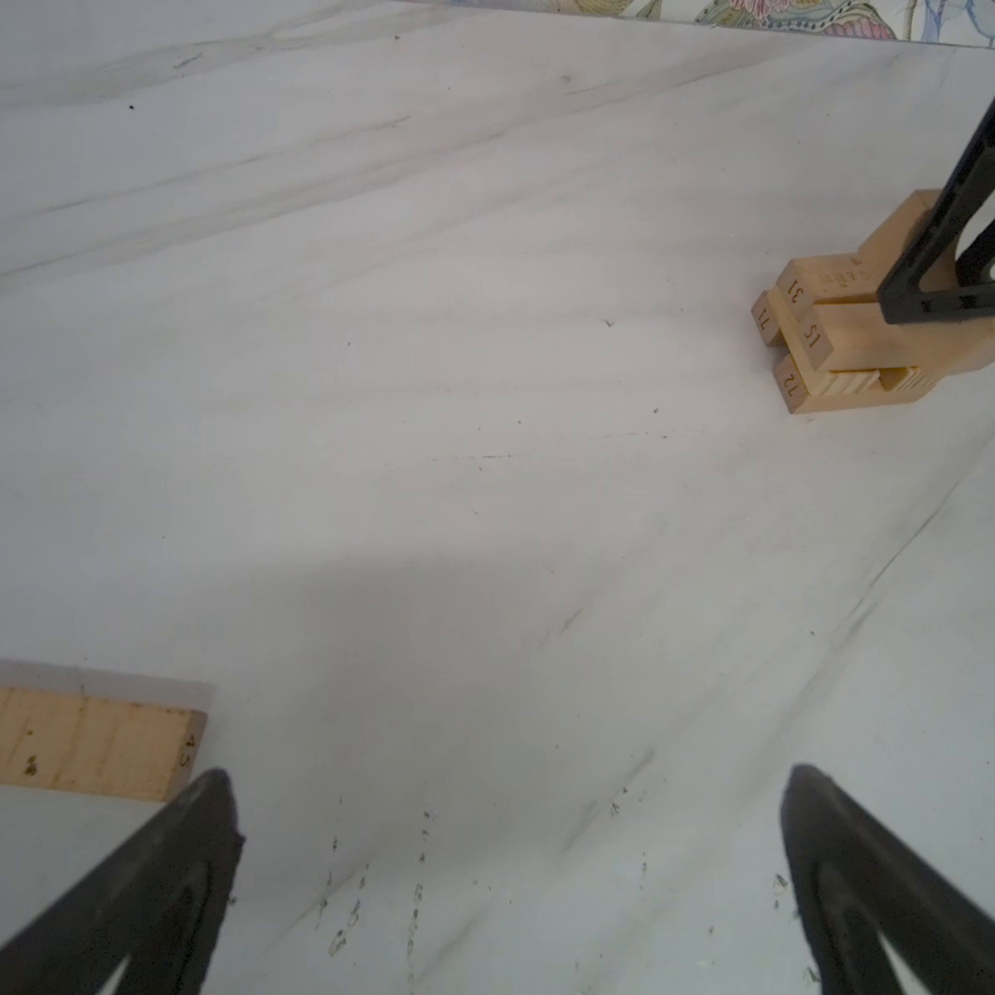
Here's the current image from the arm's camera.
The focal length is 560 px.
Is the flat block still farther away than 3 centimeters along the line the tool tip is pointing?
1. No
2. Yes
2
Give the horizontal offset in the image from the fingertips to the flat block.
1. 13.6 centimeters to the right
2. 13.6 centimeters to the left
2
